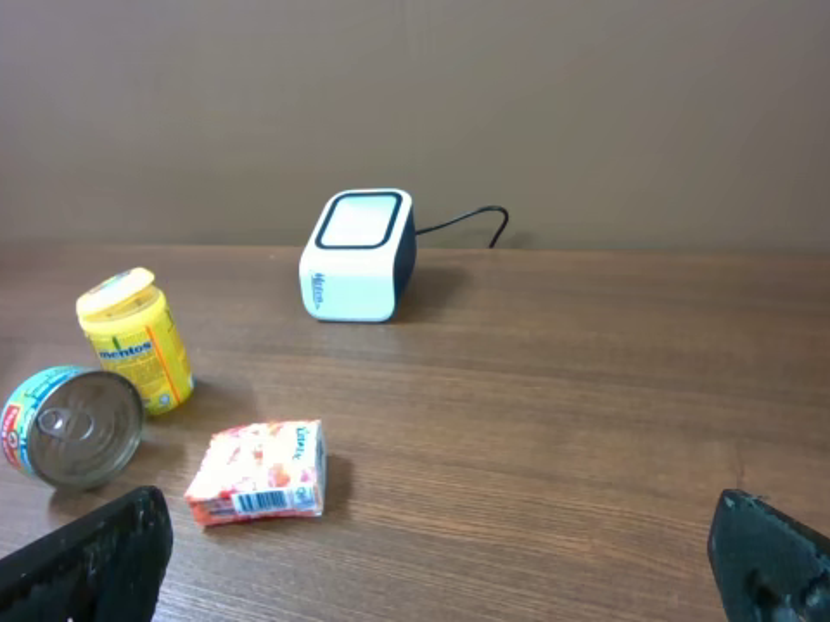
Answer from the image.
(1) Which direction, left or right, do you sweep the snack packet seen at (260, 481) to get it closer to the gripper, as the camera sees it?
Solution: right
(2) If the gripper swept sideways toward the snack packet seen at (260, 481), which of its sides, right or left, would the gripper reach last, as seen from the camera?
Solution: left
